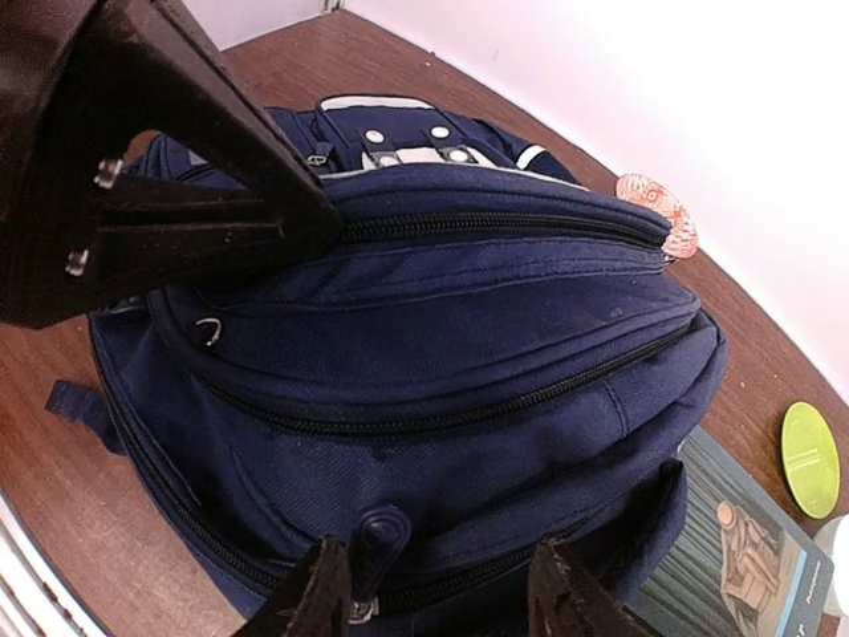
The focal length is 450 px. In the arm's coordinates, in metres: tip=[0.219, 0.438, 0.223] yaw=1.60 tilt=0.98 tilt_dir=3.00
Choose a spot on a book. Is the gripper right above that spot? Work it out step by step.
Book: pixel (744, 573)
Where the gripper would land: (417, 558)
Offset right in the picture ~ 0.301 m
Offset up in the picture ~ -0.046 m
Picture right, in the arm's axes = (cos(yaw), sin(yaw)) = (cos(1.60), sin(1.60)) = (-0.029, 1.000)
Picture up, in the arm's axes = (-sin(yaw), cos(yaw)) = (-1.000, -0.029)
Move = offset right * picture right + offset up * picture up = 0.301 * (-0.029, 1.000) + (-0.046) * (-1.000, -0.029) = (0.037, 0.302) m
New position = tip + move = (0.219, 0.438) + (0.037, 0.302) = (0.256, 0.740) m
Distance to move = sqrt(0.037**2 + 0.302**2) = 0.304 m
Lined up (within 0.02 m)? 0.304 >= 0.02, so no
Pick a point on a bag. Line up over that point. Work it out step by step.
Bag: pixel (443, 394)
Where the gripper would land: (417, 558)
Offset right in the picture ~ 0.001 m
Offset up in the picture ~ 0.040 m
Picture right, in the arm's axes = (cos(yaw), sin(yaw)) = (cos(1.60), sin(1.60)) = (-0.029, 1.000)
Picture up, in the arm's axes = (-sin(yaw), cos(yaw)) = (-1.000, -0.029)
Move = offset right * picture right + offset up * picture up = 0.001 * (-0.029, 1.000) + 0.040 * (-1.000, -0.029) = (-0.040, 0.000) m
New position = tip + move = (0.219, 0.438) + (-0.040, 0.000) = (0.179, 0.438) m
Distance to move = sqrt((-0.040)**2 + 0.000**2) = 0.040 m
Lined up already (within 0.02 m)? 0.040 >= 0.02, so no
